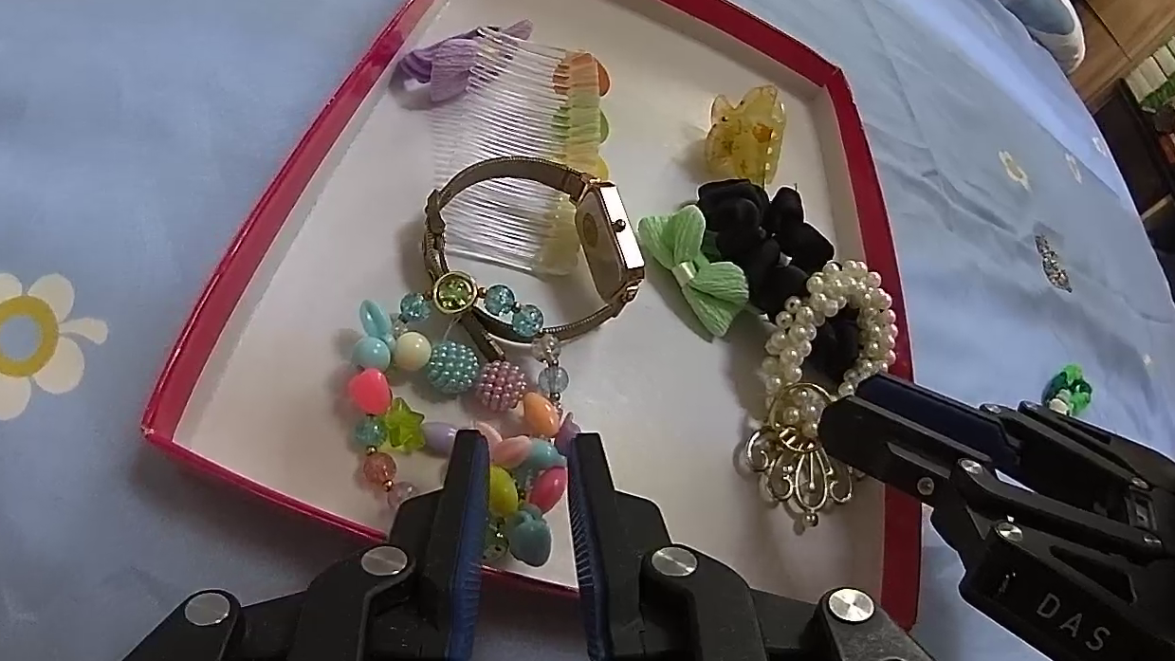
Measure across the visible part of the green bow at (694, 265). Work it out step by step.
True size: about 4.3 cm
Edge pixels: (661, 216), (732, 320)
Size in pixels = sqrt((732 - 661)^2 + (320 - 216)^2) = 126 px
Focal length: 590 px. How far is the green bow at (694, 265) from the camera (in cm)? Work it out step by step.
Depth = focal length * true size / size in pixels = 590 * 4.3 / 126 = 20.1 cm
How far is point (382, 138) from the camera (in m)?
0.187
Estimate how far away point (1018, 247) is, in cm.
32.9
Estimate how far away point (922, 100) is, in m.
0.361
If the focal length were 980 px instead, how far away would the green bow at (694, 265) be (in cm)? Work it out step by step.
Depth = focal length * true size / size in pixels = 980 * 4.3 / 126 = 33.4 cm
